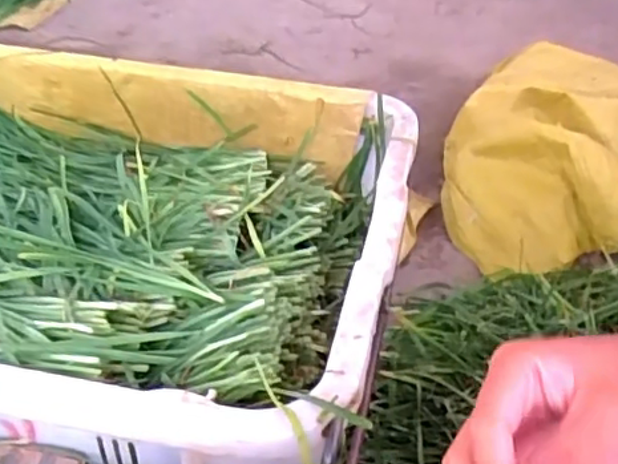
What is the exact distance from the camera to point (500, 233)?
1.160 m

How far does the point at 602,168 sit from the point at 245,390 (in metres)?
0.842

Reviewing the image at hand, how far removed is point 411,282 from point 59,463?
684 mm

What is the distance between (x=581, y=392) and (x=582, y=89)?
1.159 meters

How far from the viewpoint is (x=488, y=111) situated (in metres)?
1.199

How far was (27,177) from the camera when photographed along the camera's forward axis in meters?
0.799

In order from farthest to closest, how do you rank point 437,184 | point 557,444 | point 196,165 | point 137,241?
1. point 437,184
2. point 196,165
3. point 137,241
4. point 557,444

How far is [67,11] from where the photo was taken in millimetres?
1847

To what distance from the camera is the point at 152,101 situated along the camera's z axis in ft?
2.799

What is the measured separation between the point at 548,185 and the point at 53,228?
0.772 meters

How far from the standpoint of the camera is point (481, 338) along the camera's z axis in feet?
2.944

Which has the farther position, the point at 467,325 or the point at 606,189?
the point at 606,189

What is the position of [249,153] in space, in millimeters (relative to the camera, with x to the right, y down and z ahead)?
(-68, -90, 851)

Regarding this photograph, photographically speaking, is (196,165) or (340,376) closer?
(340,376)

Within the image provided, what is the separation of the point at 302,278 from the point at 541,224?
24.63 inches

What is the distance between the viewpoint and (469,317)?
0.949 metres

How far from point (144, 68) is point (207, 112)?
0.085 m

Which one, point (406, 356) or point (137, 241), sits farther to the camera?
point (406, 356)

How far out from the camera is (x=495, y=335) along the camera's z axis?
0.897m

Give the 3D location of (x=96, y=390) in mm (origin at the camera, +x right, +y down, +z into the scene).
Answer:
(-132, 98, 467)

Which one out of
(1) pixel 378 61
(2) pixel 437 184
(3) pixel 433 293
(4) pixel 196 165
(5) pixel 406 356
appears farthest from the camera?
(1) pixel 378 61

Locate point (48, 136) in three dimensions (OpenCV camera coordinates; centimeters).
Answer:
(-31.0, -11.4, 89.7)

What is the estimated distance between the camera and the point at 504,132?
1182 mm
